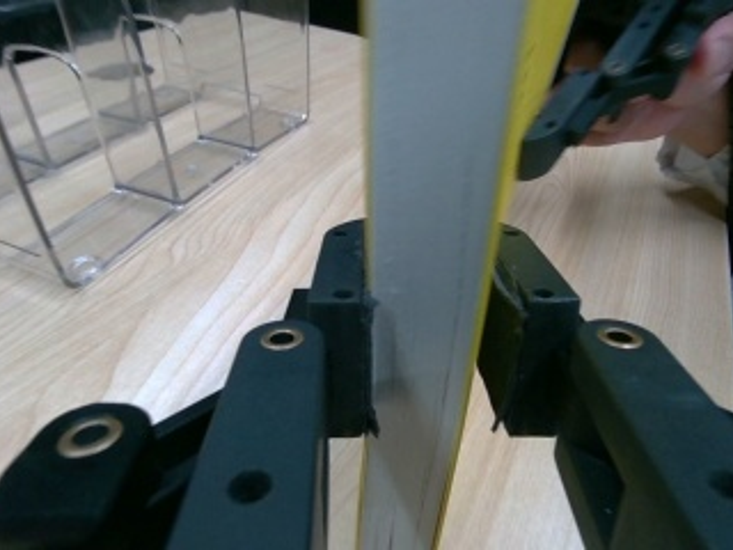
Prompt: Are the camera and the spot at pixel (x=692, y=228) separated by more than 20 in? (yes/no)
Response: no

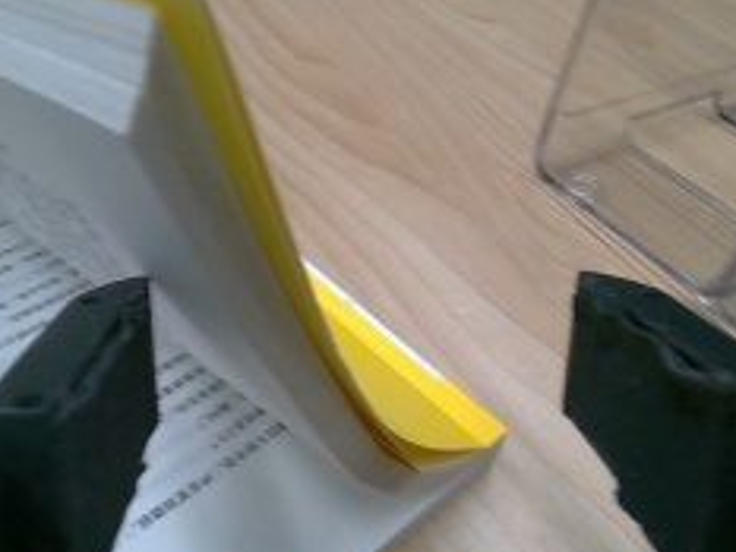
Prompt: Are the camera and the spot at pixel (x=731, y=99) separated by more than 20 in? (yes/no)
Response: no

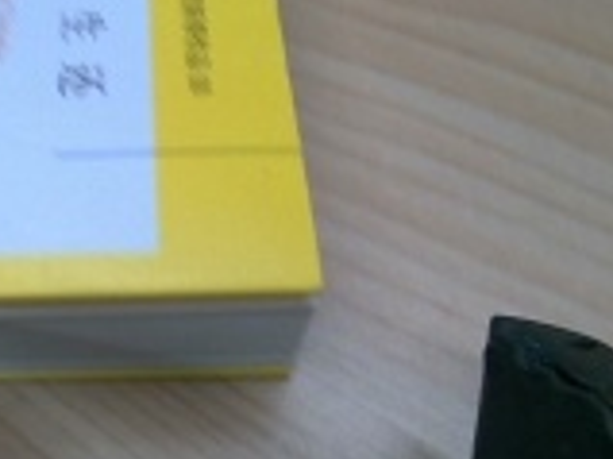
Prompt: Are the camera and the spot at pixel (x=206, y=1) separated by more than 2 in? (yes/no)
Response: yes

